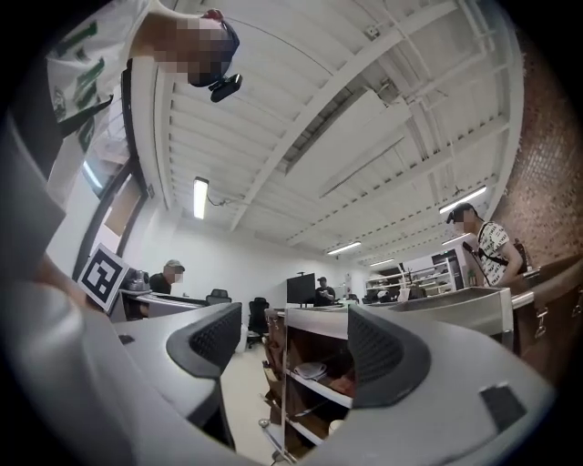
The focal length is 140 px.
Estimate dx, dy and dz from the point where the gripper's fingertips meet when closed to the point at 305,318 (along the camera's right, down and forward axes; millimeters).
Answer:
(55, 275, 386)

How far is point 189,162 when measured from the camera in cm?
176.0

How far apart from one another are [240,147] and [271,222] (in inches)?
79.38

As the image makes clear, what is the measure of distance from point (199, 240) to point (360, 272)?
6410 mm

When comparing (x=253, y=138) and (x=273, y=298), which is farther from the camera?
(x=273, y=298)

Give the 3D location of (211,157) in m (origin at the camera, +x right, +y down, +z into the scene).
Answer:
(-1.230, -1.166, 1.743)

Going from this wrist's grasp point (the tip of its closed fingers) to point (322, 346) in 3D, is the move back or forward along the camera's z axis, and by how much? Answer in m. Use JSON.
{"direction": "forward", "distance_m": 0.538}

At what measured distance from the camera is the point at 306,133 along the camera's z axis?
1481 millimetres

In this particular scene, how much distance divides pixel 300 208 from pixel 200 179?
194.3cm

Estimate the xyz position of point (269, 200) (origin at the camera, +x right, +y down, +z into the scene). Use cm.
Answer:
(-48.0, -68.3, 267.1)

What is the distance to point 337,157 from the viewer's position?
145.1 centimetres

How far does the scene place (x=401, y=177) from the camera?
1.893 metres

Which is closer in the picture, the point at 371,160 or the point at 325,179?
the point at 371,160

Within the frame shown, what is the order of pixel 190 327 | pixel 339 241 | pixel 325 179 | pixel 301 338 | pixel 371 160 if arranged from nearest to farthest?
pixel 190 327, pixel 301 338, pixel 371 160, pixel 325 179, pixel 339 241

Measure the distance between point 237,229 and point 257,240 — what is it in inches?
25.65

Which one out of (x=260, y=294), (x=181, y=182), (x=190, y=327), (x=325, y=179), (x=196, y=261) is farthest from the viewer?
(x=260, y=294)

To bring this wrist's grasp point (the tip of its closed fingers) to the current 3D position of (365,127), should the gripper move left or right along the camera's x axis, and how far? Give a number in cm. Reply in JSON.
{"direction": "right", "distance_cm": 73.5}

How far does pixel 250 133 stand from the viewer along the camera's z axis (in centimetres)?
146.9

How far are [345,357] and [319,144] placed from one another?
183.5cm

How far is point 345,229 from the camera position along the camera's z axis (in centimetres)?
377.1

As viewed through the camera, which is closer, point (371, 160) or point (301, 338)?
point (301, 338)

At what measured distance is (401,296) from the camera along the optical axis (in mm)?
2126

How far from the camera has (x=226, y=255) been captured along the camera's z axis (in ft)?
10.758

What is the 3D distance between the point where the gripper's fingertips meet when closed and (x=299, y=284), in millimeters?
3662

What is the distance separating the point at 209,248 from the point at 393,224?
496.4 cm

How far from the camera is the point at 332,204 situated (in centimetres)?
276.0

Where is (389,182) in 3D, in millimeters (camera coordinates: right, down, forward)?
(1707, -934, 2070)
